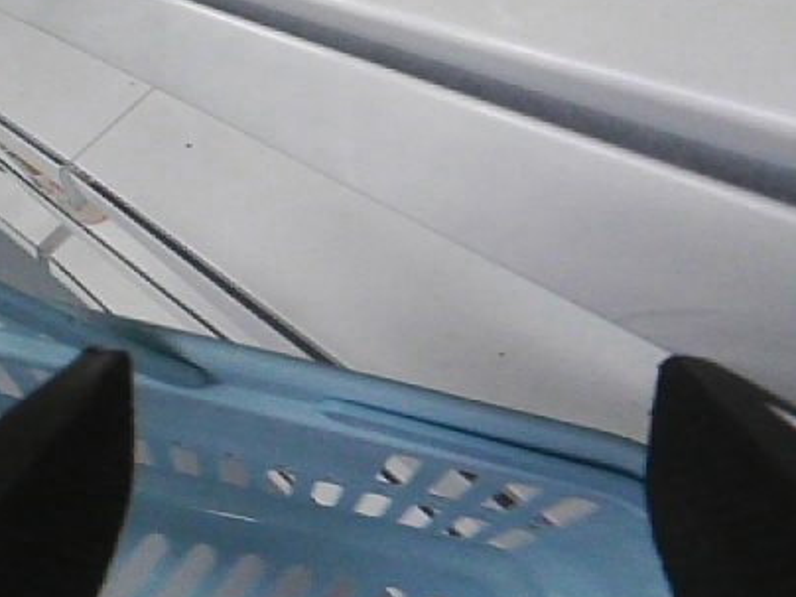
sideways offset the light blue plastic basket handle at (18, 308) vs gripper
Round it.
That's 0.08 m left.
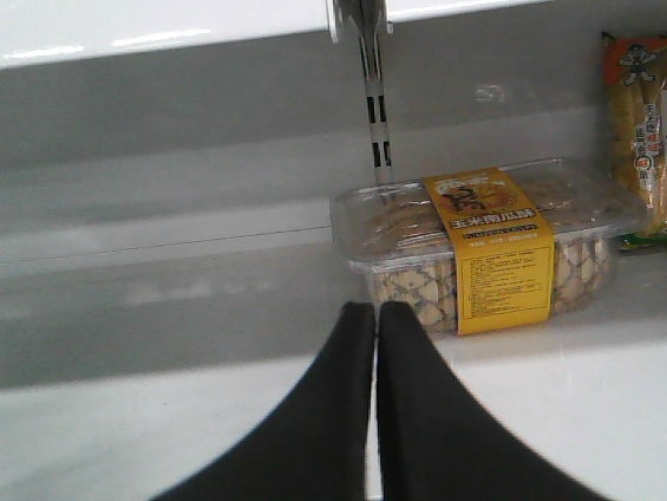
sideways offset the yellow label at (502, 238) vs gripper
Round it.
That's 0.09 m right.
